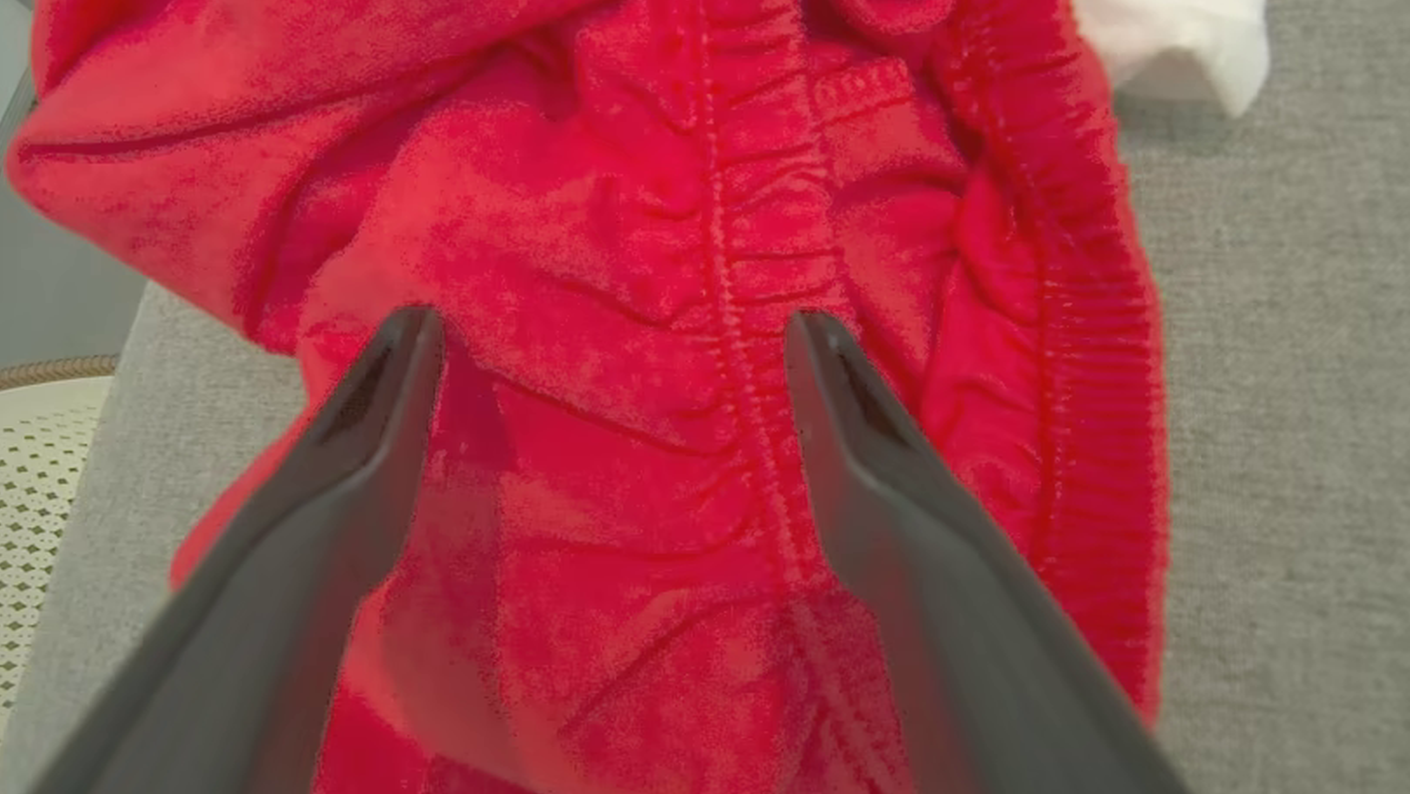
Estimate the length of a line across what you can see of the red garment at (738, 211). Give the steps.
Physical span ≈ 13.5 cm
Endpoints: (225, 320), (1113, 132)
Apparent span = sqrt((1113 - 225)^2 + (320 - 132)^2) = 908 px
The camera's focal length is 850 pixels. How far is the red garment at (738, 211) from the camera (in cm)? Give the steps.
Depth = focal length * physical span / apparent span = 850 * 13.5 / 908 = 12.6 cm
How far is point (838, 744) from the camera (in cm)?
10.0
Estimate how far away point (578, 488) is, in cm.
11.2
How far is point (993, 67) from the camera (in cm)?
12.6
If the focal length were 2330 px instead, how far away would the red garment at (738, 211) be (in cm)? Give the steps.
Depth = focal length * physical span / apparent span = 2330 * 13.5 / 908 = 34.6 cm
